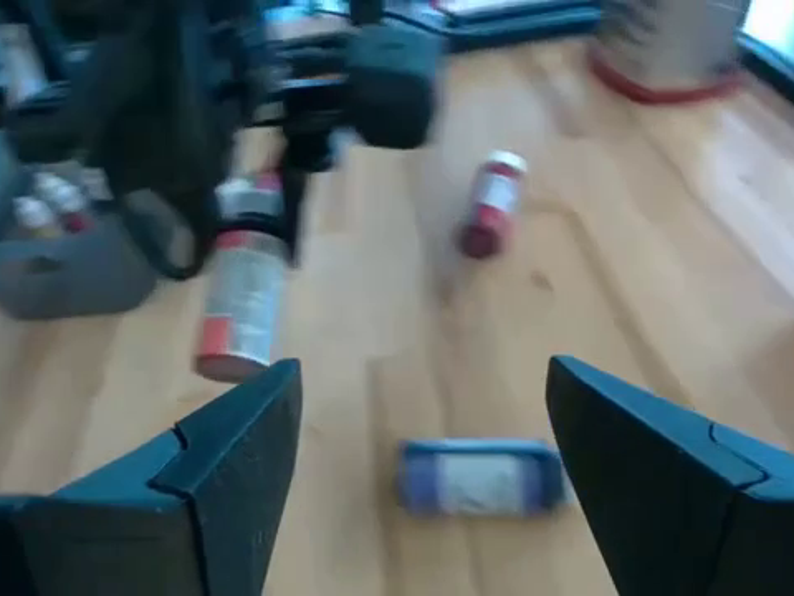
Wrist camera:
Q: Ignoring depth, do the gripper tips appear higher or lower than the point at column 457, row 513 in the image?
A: higher
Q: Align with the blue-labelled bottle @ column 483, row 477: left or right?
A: right
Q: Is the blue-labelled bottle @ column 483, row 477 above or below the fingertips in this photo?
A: below
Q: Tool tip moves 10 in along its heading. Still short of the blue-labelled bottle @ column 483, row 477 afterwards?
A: nope
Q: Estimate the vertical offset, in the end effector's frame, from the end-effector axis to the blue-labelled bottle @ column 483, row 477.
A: 4.5 in down
